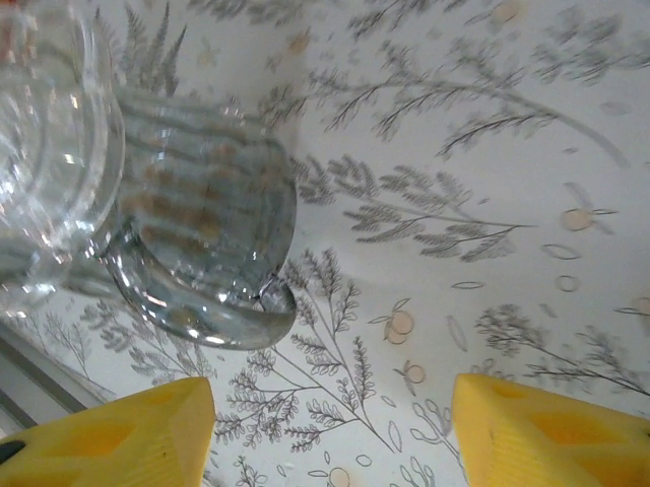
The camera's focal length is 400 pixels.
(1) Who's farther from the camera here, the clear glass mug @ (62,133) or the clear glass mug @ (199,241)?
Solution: the clear glass mug @ (199,241)
